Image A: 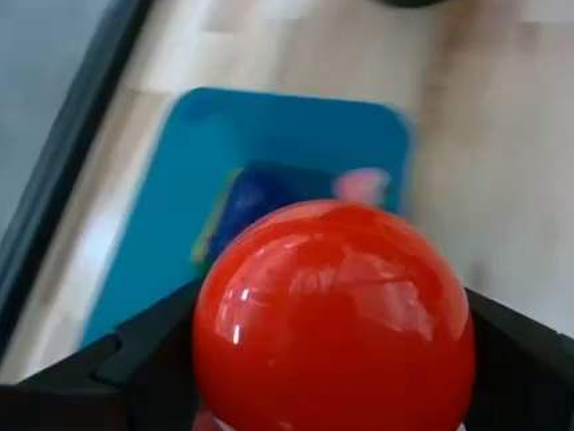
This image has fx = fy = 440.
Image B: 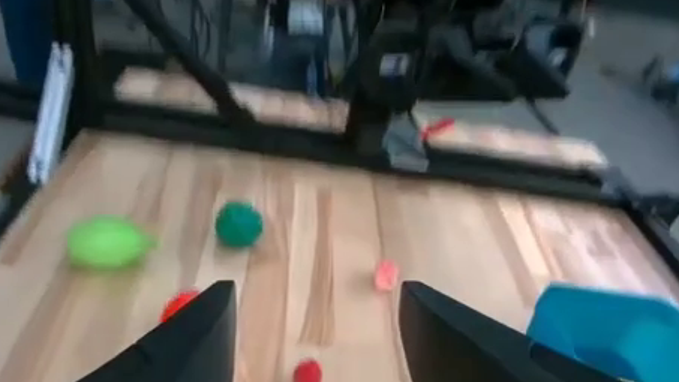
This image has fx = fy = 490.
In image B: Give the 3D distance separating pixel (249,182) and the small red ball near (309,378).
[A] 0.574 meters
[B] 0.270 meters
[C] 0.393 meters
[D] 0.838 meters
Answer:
B
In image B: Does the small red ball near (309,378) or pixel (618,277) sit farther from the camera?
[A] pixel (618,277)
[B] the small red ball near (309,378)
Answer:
A
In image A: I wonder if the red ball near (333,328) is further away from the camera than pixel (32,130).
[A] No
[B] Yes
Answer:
A
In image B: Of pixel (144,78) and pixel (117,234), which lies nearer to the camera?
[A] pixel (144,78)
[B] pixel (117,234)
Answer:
B
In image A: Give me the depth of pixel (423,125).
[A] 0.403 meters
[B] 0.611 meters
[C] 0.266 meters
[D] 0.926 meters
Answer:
C
